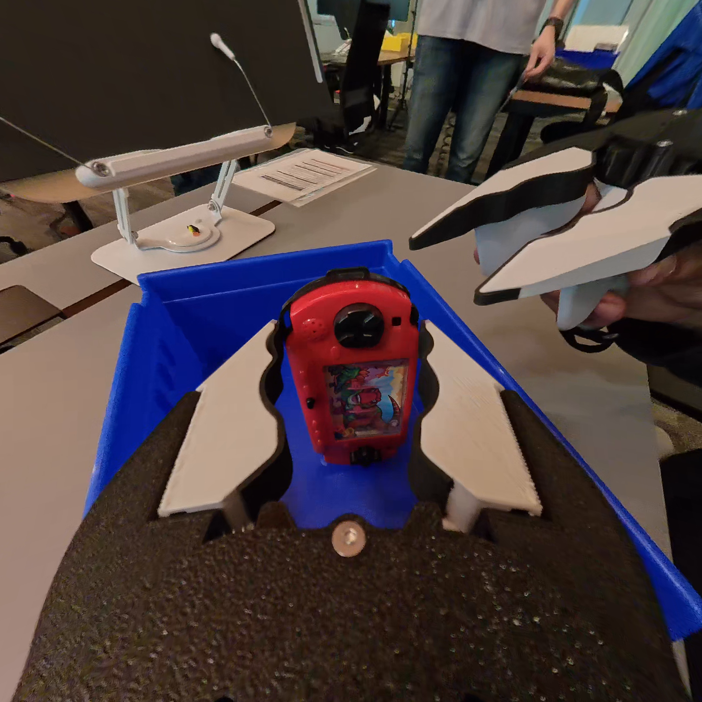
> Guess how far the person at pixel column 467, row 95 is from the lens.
approx. 123.7 cm
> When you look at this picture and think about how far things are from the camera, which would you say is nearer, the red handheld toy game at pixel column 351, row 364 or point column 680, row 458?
the red handheld toy game at pixel column 351, row 364
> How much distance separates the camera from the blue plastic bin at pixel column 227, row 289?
approx. 25.1 cm
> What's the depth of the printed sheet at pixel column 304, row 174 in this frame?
approx. 65.1 cm
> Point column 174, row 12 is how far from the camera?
approx. 28.4 cm
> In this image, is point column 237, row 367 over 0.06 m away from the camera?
yes
